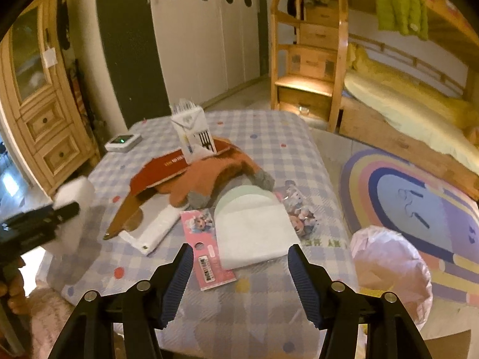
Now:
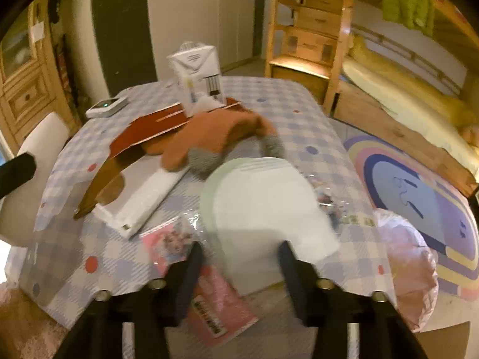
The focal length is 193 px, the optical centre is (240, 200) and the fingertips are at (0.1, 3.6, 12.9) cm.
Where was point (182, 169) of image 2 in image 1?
[184, 206]
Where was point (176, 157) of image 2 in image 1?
[179, 197]
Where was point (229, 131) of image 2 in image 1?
[217, 177]
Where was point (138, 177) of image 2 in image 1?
[153, 212]
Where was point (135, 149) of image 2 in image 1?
[149, 189]
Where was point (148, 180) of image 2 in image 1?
[160, 213]
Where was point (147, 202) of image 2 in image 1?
[160, 230]
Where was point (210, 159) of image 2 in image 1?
[203, 199]
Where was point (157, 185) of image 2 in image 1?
[167, 217]
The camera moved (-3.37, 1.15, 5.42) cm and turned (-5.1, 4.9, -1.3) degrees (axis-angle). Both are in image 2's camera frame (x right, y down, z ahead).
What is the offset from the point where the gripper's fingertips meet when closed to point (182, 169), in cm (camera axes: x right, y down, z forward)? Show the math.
In image 1: (184, 206)
Lens distortion: too large to triangulate
Depth by eye ≈ 16.1 cm
Right of the camera ≈ -5.0 cm
Down from the camera ≈ -2.7 cm
Offset = (right, down, depth) - fingertips = (-5.0, -2.7, 16.1) - (0.1, 3.6, 12.9) = (-5.1, -6.3, 3.2) cm
If I closed now, would that point be between the fingertips? no
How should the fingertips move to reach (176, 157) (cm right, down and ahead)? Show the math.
In image 1: (179, 197)
Lens distortion: small
Corrected for the turn = (179, 197) rotated by (5.1, -4.9, 1.3) degrees = (160, 178)
Disparity in y = 178 - 157 = 21 px
Pixels from centre = 178 - 200 = -22 px
Depth = (focal length · move down - pixels from centre · move ahead) / disparity = (193 · 1.15 - (-22) · 5.42) / 21 = (221.95 - (-119.24)) / 21 = 341.19 / 21 = 16.2 cm
Right of the camera ≈ -5.7 cm
Down from the camera ≈ -3.8 cm
Offset = (right, down, depth) - fingertips = (-5.7, -3.8, 16.2) - (0.1, 3.6, 12.9) = (-5.8, -7.4, 3.3) cm
If I closed now, would that point be between the fingertips? no
